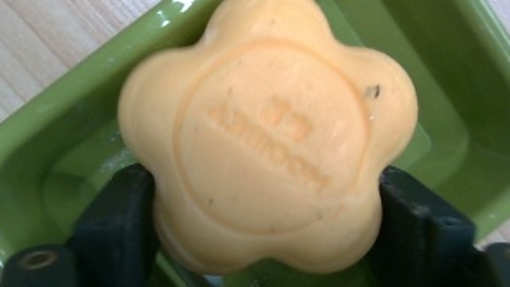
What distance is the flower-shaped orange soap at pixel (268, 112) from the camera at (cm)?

About 6.9 centimeters

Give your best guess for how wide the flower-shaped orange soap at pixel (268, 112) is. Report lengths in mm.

About 57 millimeters

